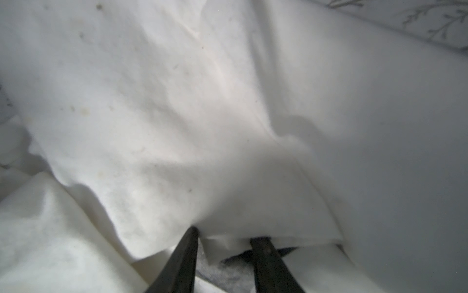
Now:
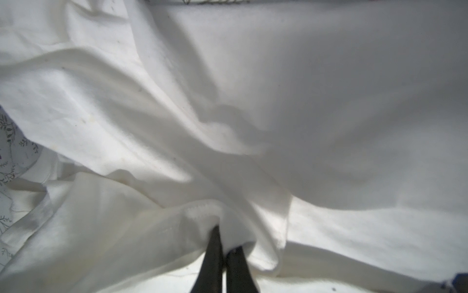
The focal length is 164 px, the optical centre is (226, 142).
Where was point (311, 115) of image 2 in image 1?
[396, 189]
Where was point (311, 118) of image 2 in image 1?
[394, 192]
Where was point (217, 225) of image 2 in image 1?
moved
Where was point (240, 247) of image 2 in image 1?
on the gripper
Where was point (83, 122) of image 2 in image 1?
[102, 96]
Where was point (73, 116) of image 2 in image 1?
[92, 83]
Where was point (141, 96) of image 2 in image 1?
[193, 91]
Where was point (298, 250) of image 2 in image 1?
out of view
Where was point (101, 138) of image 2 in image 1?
[118, 125]
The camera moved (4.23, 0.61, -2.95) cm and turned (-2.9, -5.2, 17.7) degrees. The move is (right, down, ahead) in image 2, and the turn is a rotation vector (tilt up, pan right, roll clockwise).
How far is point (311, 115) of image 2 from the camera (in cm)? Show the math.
In image 1: (396, 189)
Lens distortion: small
With the camera's turn undone = (396, 189) rotated by (2.9, 5.2, -17.7) degrees = (435, 123)
Disparity in x = 435 − 311 = 124 px
Pixels from centre = 435 − 226 = 209 px
Depth = (focal length × move right − pixels from centre × move ahead) ÷ disparity = (164 × 4.23 − 209 × (-2.95)) ÷ 124 = (693.72 − (-616.55)) ÷ 124 = 1310.27 ÷ 124 = 10.6 cm
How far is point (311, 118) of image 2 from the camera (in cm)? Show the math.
In image 1: (394, 192)
Lens distortion: small
With the camera's turn undone = (394, 192) rotated by (2.9, 5.2, -17.7) degrees = (433, 127)
Disparity in x = 433 − 311 = 122 px
Pixels from centre = 433 − 226 = 207 px
Depth = (focal length × move right − pixels from centre × move ahead) ÷ disparity = (164 × 4.23 − 207 × (-2.95)) ÷ 122 = (693.72 − (-610.65)) ÷ 122 = 1304.37 ÷ 122 = 10.7 cm
